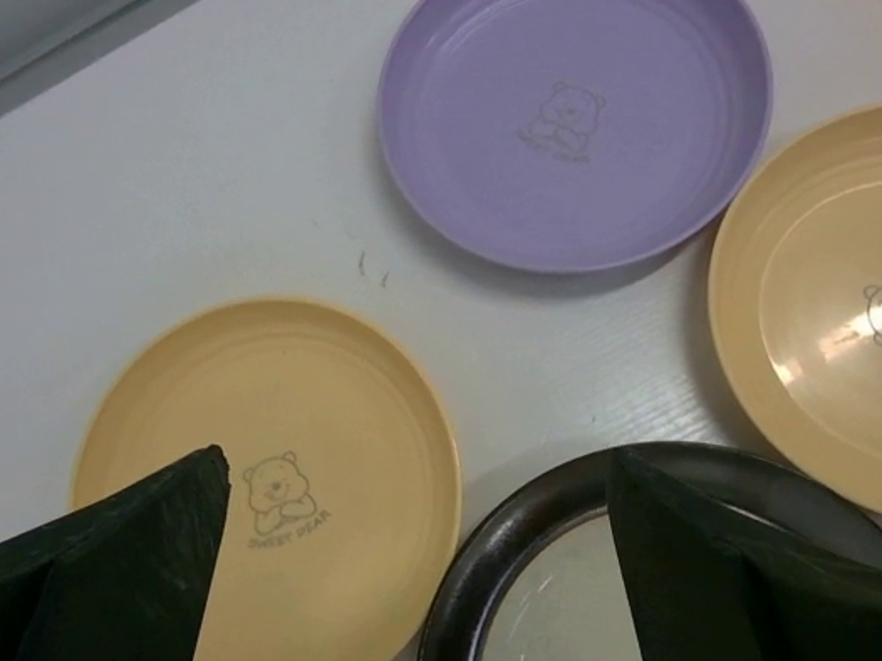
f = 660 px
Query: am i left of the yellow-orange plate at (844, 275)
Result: yes
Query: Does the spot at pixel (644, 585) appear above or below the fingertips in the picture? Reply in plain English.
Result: The spot at pixel (644, 585) appears below the fingertips in the picture.
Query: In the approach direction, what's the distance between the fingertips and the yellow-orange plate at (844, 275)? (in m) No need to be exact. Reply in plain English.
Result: In the gripper's forward direction, the gap from the tips to the yellow-orange plate at (844, 275) measures 0.16 metres.
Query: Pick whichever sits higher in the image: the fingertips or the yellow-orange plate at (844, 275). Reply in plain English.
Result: In the image, the yellow-orange plate at (844, 275) appears higher than the fingertips.
